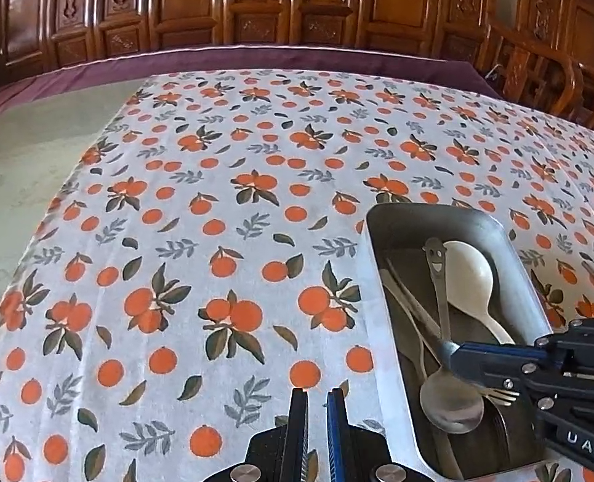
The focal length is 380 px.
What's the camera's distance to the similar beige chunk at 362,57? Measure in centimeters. I can't spot any similar beige chunk.
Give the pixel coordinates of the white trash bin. There isn't a white trash bin in this view.
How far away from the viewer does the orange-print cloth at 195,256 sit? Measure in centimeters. It's roughly 31.7 cm from the lens.
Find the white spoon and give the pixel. 473,270
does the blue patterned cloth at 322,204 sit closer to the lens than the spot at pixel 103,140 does I can't spot any blue patterned cloth.
